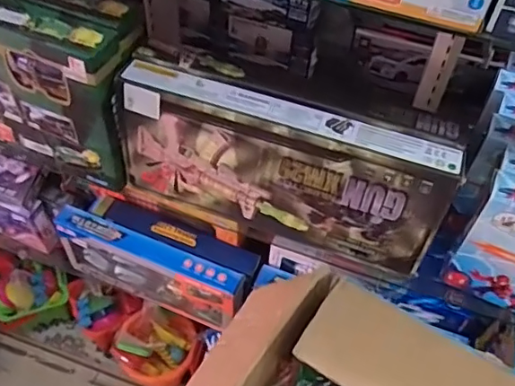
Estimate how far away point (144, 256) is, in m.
0.971
